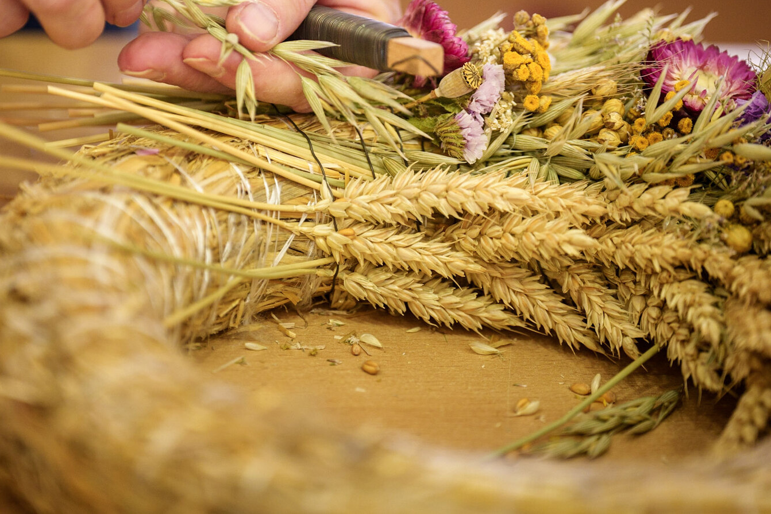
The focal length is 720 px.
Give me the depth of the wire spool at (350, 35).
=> 26 cm
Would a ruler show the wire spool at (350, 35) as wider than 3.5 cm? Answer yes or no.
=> no
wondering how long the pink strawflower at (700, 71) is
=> 4 cm
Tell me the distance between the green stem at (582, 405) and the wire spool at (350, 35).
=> 15 cm
